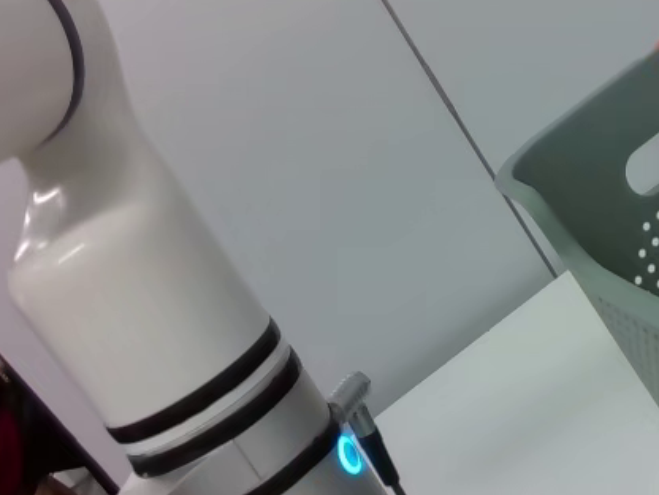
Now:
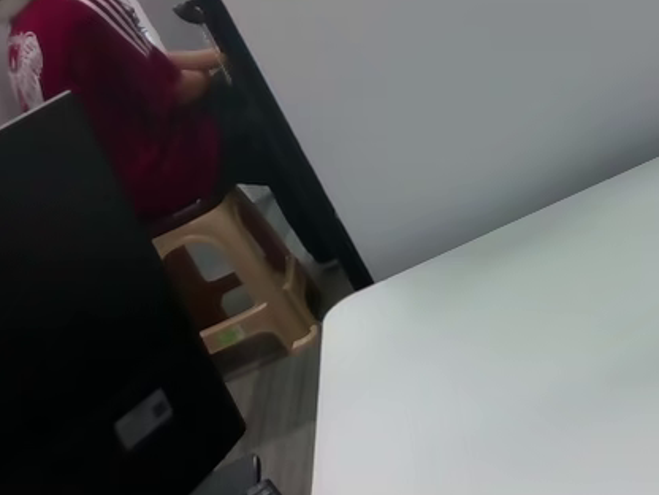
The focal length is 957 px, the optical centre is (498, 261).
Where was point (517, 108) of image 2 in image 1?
[298, 349]
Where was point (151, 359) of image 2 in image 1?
out of view
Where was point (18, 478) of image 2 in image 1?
out of view
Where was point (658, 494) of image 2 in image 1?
out of view
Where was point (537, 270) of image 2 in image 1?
out of view
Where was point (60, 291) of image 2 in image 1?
out of view
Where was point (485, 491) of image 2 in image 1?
out of view
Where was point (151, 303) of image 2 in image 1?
out of view
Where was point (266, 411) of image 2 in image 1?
out of view
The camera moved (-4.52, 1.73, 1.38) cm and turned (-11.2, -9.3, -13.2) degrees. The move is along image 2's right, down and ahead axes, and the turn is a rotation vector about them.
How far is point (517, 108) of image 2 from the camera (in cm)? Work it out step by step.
Same point in image 1: (298, 349)
Lens distortion: small
With the camera's turn undone = (298, 349) rotated by (11.2, 9.3, 13.2) degrees = (462, 133)
Disparity in x = 462 - 517 = -55 px
Pixels from centre = 462 - 498 = -36 px
Depth = (focal length × move right - pixels from centre × move ahead) / disparity = (957 × (-4.52) - (-36) × 1.38) / (-55) = (-4325.64 - (-49.68)) / (-55) = -4275.96 / (-55) = 77.7 cm
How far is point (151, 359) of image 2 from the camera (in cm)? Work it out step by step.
Same point in image 1: out of view, so can't triangulate
Estimated depth ≈ 79.2 cm
